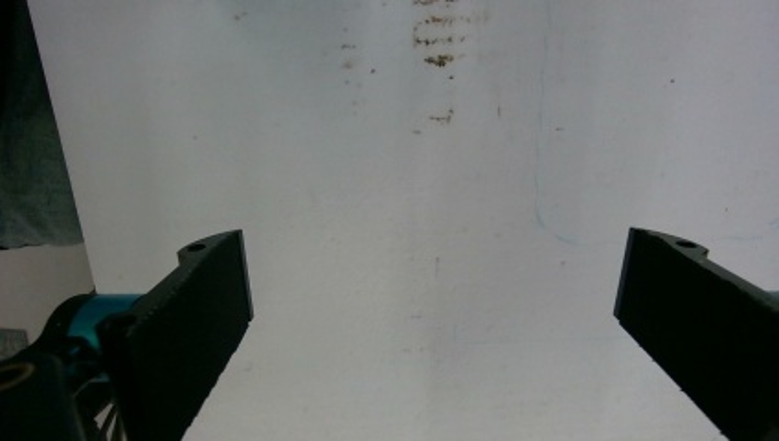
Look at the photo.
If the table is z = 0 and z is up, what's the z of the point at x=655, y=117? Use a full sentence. Measured up from the table, the point at x=655, y=117 is at 0.0 cm.
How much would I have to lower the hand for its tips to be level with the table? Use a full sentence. The tool tip's height over the table is 14.5 cm.
